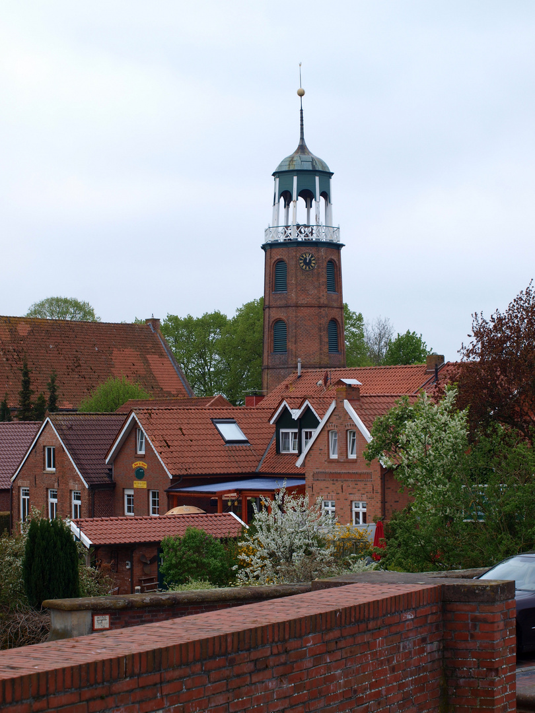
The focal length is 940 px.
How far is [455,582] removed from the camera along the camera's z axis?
24.6 ft

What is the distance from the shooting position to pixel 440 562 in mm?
19484

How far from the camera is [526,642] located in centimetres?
1287

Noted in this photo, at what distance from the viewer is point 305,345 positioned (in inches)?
2483

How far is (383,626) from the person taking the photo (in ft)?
22.1

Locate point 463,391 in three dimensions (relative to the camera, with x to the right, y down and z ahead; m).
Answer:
(5.31, 0.94, 25.44)

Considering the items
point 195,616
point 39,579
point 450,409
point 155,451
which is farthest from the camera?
point 155,451

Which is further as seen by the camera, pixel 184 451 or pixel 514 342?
pixel 184 451

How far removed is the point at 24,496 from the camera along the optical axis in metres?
44.3

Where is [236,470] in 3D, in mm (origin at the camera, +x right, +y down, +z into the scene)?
(-1244, 4616, 38031)

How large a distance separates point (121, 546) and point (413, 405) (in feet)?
32.2

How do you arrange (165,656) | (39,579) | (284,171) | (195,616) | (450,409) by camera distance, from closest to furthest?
(165,656) < (195,616) < (39,579) < (450,409) < (284,171)

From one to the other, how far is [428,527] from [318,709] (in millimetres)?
13353

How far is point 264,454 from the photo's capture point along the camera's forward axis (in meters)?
39.7

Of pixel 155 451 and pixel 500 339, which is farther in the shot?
pixel 155 451

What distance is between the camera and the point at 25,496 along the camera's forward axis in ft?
145

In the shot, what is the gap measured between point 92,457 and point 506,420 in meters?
21.3

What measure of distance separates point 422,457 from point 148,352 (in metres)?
52.2

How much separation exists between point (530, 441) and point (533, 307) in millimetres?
3631

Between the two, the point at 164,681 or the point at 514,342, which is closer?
the point at 164,681

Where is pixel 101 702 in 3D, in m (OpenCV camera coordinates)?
(-0.85, 1.78, 4.82)

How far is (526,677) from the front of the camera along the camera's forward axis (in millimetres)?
10984

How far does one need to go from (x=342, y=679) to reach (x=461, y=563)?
1324cm
